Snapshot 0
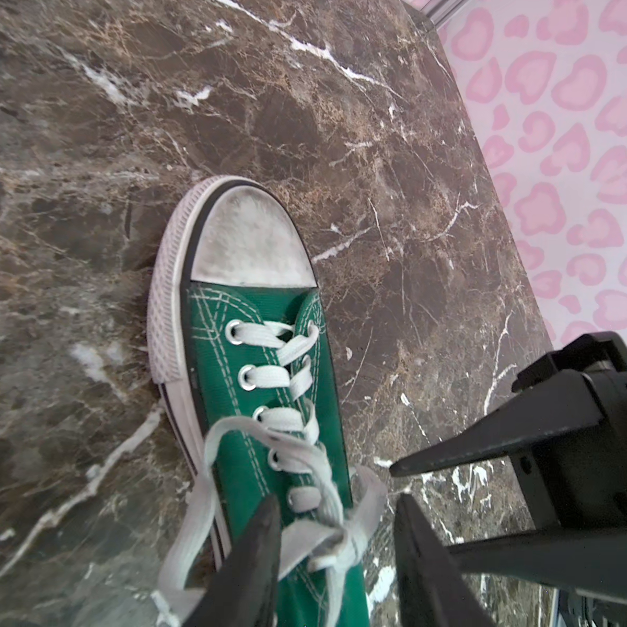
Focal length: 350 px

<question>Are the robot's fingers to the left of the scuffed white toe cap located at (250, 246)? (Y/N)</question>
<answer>N</answer>
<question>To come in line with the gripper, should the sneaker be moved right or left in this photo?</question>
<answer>right</answer>
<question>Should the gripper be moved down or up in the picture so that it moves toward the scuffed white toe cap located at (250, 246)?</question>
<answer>up</answer>
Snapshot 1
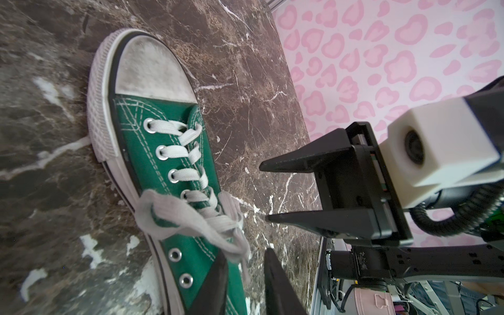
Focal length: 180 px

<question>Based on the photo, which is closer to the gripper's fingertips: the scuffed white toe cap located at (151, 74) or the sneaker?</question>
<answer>the sneaker</answer>
